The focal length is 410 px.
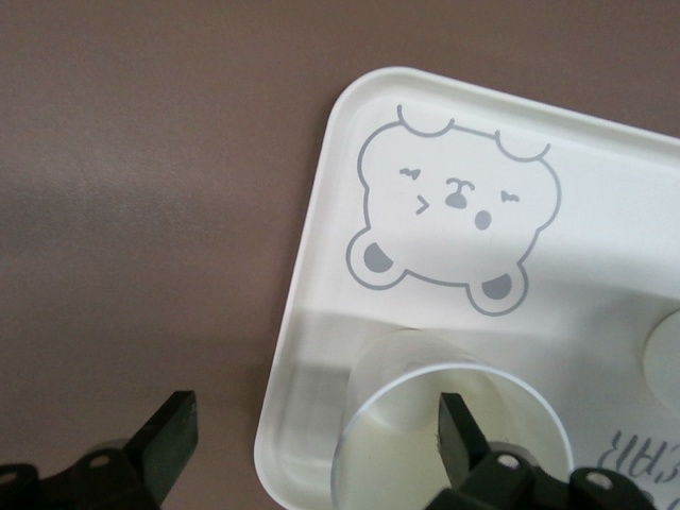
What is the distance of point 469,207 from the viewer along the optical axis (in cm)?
20.5

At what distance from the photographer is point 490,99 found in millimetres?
192

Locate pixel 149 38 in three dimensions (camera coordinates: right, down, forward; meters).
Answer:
(-0.093, -0.106, 0.196)

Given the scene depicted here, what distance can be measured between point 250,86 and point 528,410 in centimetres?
18.7

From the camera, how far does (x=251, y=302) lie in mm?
207

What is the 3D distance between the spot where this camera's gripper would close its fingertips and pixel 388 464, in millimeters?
54

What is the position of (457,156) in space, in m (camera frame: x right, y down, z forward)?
(0.056, -0.051, 0.202)

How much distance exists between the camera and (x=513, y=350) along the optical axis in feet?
0.694

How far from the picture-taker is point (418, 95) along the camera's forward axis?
0.649ft

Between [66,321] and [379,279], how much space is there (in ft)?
0.519

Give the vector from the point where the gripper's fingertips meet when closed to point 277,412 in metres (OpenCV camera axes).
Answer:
(-0.022, 0.014, 0.041)

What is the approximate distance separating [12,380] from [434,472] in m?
0.213

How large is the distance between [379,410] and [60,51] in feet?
0.770

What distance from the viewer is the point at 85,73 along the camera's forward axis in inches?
7.72

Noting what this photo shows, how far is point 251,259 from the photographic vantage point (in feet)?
0.674

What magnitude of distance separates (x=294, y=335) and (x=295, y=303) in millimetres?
16

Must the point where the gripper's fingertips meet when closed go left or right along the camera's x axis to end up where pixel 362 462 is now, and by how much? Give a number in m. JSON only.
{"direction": "right", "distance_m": 0.019}

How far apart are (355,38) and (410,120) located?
1.90 inches

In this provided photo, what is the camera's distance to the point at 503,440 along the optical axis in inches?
6.72

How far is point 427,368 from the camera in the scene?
5.60 inches

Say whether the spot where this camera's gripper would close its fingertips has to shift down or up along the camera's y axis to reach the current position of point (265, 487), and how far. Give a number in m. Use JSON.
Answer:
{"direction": "down", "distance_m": 0.049}

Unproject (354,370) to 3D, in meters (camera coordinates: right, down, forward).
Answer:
(0.005, 0.054, 0.202)
